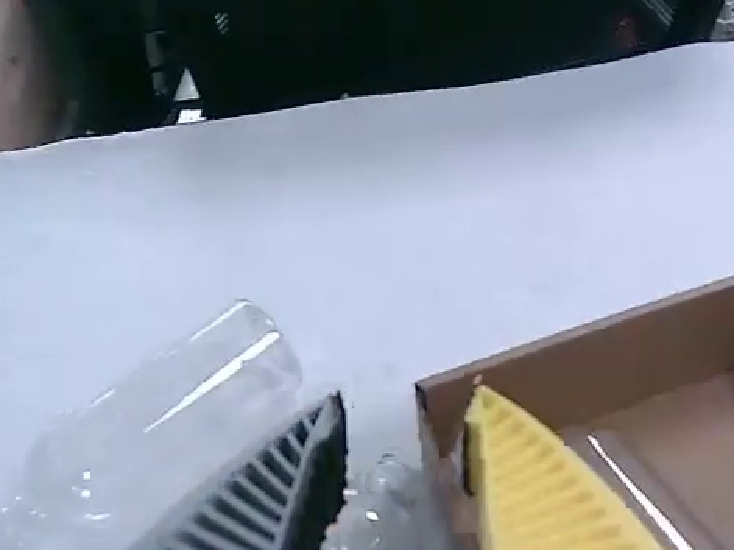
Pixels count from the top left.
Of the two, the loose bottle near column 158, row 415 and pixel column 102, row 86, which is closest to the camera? loose bottle near column 158, row 415
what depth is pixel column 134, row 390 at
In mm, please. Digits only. 289
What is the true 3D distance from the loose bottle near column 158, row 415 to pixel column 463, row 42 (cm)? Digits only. 40.1
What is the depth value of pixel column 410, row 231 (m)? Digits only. 0.353
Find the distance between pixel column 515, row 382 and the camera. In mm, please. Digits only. 236
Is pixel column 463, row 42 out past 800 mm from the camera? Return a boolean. False
